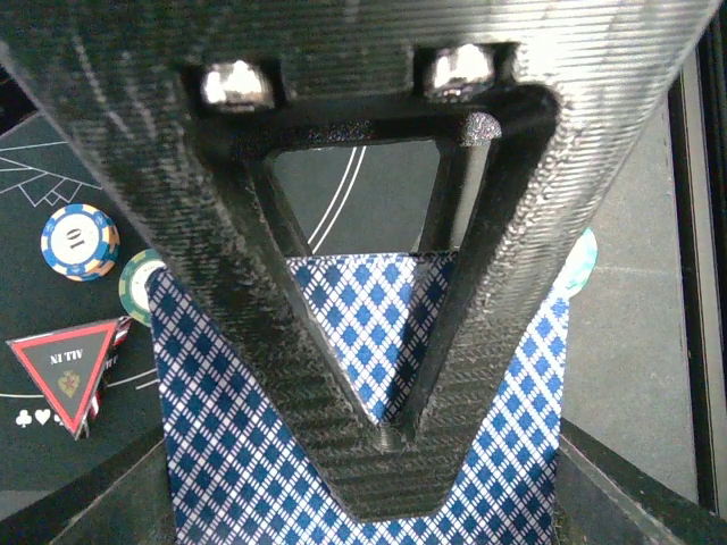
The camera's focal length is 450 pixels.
Q: Range to the spot at 474,391?
A: Around 0.060m.
Q: Range to the red triangle near 70,369?
A: Around 0.237m.
Q: Range to the green-rimmed chip near 139,304?
A: Around 0.231m.
Q: Range to the single card near 227,454?
A: Around 0.071m.
